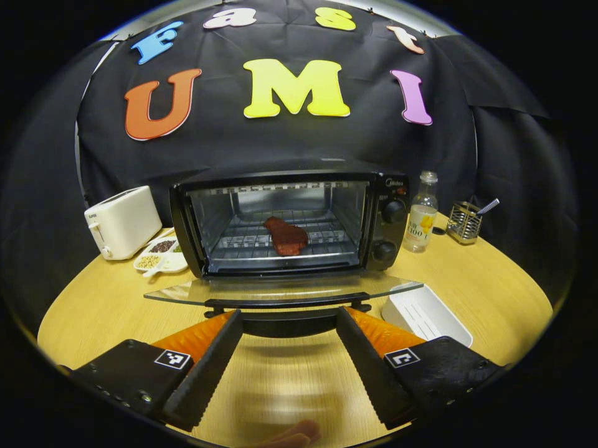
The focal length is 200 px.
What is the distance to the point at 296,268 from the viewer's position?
0.992ft

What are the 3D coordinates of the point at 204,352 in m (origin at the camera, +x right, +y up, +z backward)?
(-0.049, -0.077, -0.075)

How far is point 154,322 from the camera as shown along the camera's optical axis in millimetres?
210

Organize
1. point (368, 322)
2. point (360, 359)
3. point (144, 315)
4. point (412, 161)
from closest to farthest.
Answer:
point (360, 359) < point (368, 322) < point (144, 315) < point (412, 161)

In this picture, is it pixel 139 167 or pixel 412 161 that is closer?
pixel 139 167

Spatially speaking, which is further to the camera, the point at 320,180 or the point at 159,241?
the point at 159,241

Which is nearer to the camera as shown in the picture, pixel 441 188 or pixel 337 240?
pixel 337 240

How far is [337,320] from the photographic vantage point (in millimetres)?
131

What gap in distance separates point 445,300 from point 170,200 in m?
0.45

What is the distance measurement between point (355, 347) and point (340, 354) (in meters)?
0.13

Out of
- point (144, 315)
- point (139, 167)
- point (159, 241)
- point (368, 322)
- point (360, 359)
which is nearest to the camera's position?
point (360, 359)

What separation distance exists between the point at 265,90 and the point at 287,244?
54.4 centimetres

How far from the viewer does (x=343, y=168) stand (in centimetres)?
26.6

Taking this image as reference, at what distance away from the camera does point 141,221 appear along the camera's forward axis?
0.41 metres

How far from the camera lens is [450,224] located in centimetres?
42.5

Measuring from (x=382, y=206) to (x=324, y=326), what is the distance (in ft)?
0.64

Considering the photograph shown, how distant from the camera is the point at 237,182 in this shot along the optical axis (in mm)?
230

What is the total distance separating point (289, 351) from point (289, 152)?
0.56 metres

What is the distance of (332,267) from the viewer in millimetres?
303

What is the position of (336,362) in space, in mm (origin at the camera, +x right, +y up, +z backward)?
(45, -179, -173)

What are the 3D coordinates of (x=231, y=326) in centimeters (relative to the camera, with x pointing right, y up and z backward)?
(-4.4, -7.7, -11.0)

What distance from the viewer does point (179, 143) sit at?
0.49 meters

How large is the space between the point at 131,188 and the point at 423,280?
0.88 m
